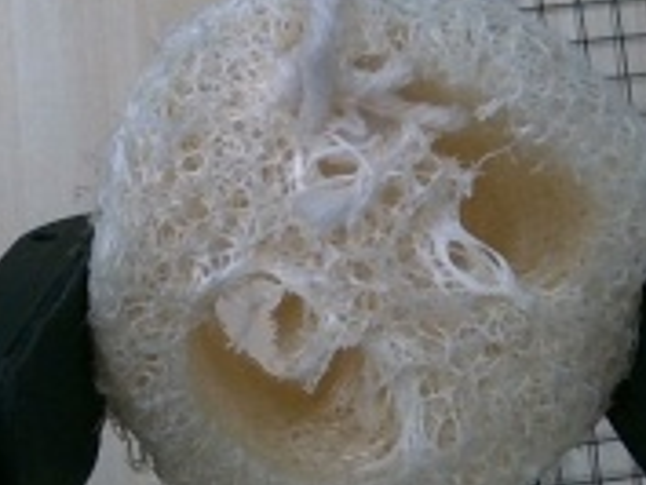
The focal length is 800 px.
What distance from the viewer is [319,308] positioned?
0.228ft

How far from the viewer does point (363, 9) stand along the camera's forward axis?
0.07m

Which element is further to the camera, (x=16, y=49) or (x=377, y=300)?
(x=16, y=49)

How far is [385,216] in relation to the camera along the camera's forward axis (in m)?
0.07

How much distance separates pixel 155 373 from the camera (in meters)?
0.07

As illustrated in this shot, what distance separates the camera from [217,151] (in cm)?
6.6

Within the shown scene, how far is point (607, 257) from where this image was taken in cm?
7.3

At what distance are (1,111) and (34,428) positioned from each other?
0.21 metres

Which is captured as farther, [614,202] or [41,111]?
[41,111]

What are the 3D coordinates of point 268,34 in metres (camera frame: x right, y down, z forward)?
(-0.005, -0.017, 0.066)

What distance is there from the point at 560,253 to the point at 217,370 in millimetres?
33

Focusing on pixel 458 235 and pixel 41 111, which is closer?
pixel 458 235

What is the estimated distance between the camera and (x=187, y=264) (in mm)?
67

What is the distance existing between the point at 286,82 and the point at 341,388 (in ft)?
0.09

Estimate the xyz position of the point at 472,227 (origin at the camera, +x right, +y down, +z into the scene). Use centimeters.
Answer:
(1.4, -0.1, 7.5)

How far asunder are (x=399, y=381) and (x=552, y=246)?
0.061 feet

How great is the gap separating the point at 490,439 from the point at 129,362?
0.110 ft

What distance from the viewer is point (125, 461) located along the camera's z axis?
0.836 ft

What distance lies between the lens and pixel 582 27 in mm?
269

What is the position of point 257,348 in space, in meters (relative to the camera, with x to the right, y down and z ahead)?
(-0.006, 0.009, 0.072)
